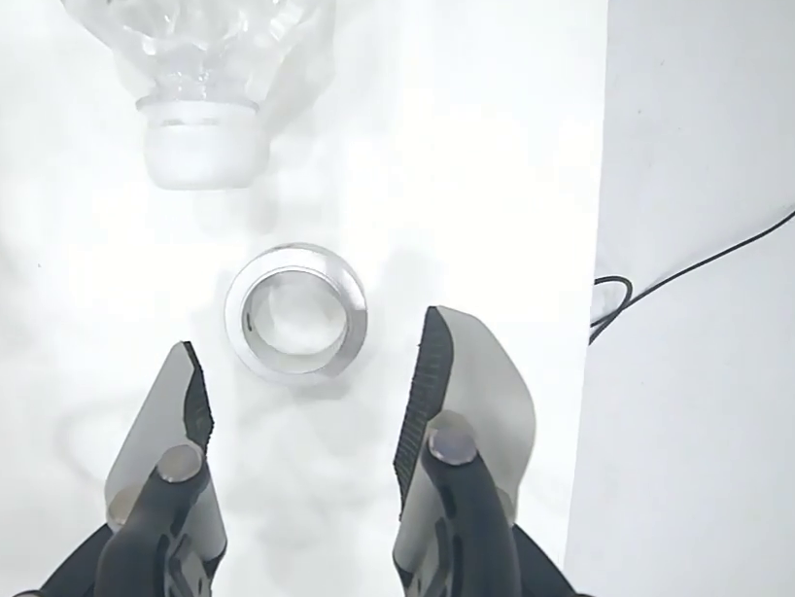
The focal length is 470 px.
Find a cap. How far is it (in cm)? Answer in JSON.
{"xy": [199, 148], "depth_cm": 11.6}
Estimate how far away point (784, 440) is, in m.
0.822
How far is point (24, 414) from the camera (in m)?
0.197
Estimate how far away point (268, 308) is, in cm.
17.3
